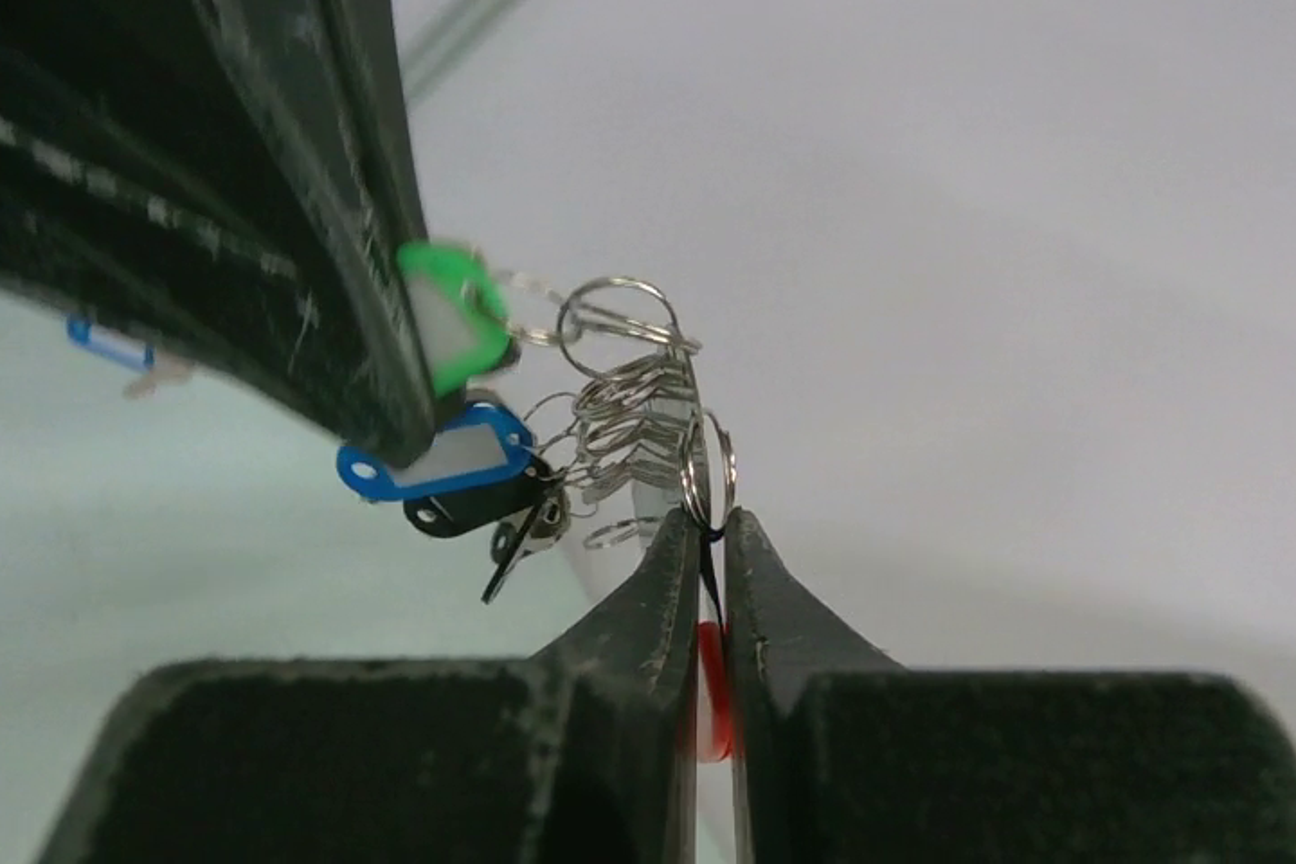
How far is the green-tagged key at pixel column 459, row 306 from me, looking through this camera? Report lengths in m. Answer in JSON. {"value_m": 0.116}
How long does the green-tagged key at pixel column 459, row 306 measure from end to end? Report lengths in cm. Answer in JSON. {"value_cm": 2.1}
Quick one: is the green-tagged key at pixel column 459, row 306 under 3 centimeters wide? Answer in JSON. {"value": true}
